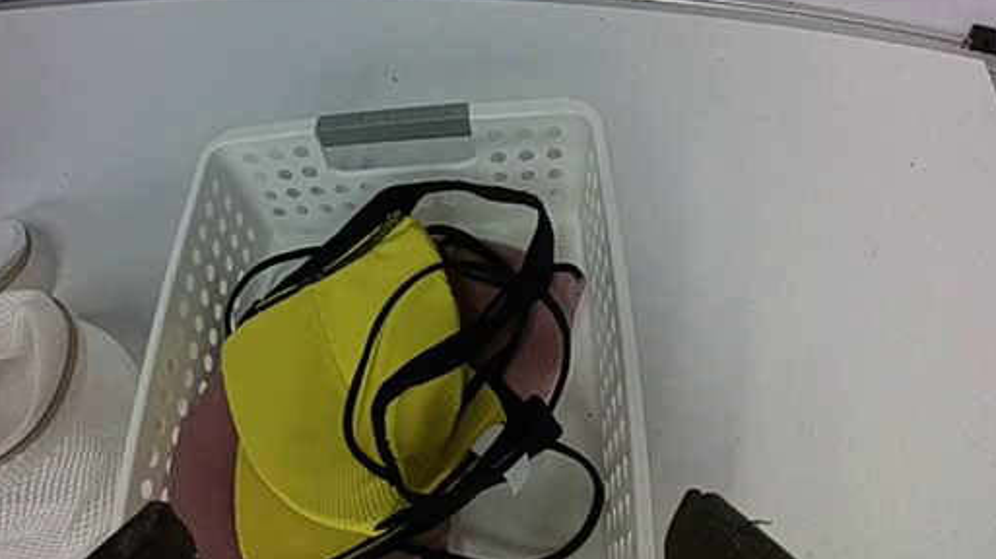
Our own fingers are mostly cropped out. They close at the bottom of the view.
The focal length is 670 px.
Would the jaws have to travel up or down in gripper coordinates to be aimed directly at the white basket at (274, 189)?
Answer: down
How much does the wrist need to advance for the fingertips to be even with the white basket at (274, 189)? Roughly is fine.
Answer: 28 cm
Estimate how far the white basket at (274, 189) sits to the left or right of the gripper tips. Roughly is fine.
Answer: 9 cm left
